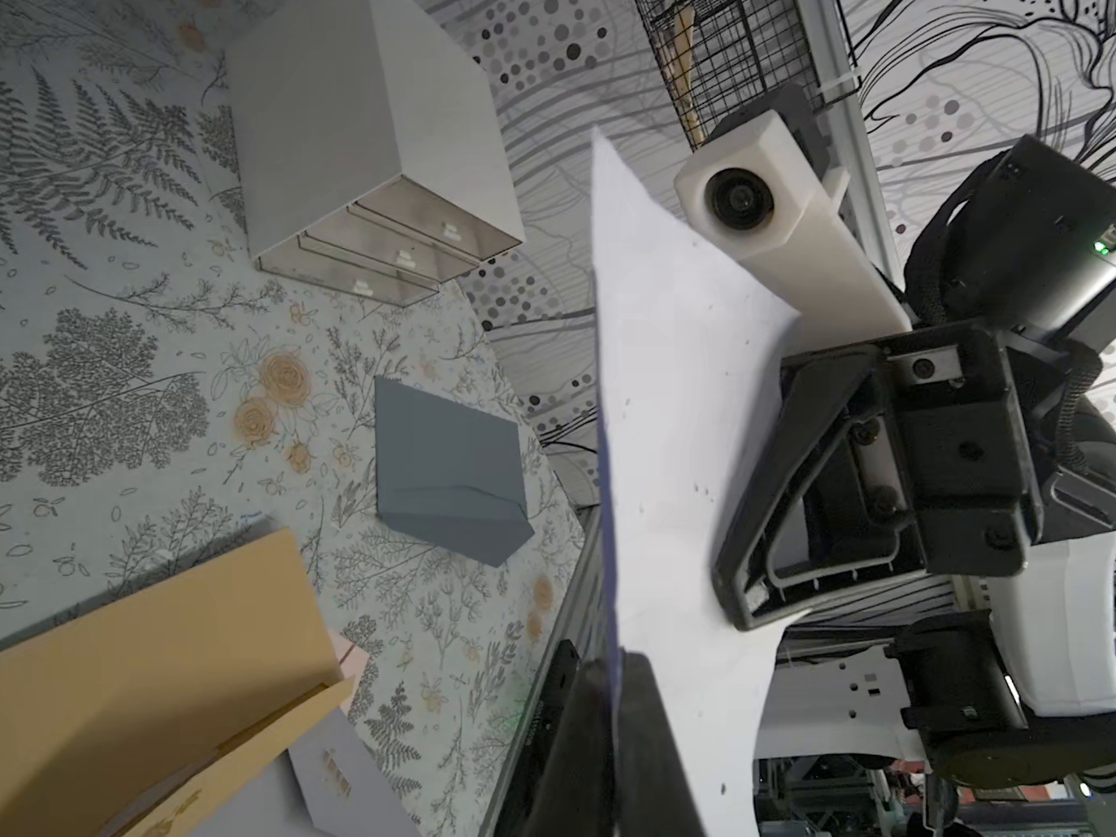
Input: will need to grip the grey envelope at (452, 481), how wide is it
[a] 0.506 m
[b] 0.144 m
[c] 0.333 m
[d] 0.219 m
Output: [b] 0.144 m
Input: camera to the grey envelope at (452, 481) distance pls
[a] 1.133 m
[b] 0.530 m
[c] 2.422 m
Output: [b] 0.530 m
